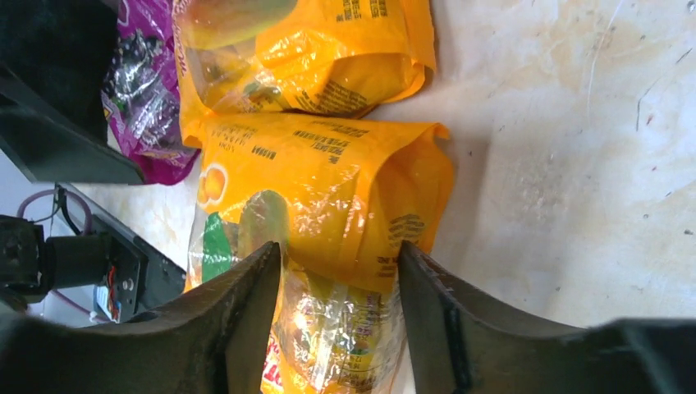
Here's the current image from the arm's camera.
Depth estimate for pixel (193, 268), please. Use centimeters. Somewhere near 18.9 centimeters.
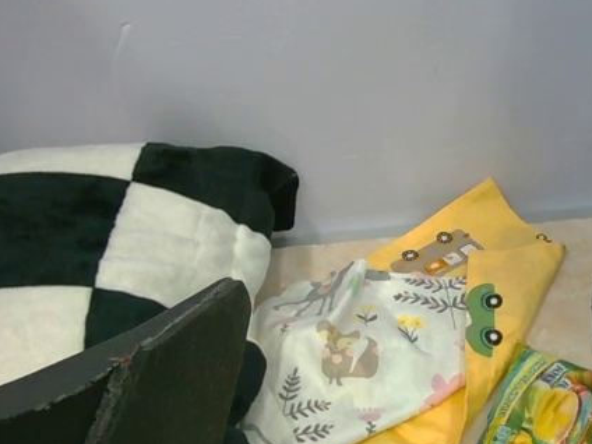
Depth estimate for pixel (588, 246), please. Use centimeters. Somewhere near 64.3 centimeters.
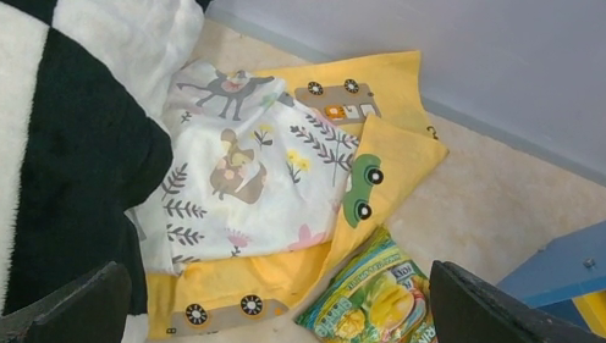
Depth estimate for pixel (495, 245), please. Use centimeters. Somewhere near 61.4 centimeters.
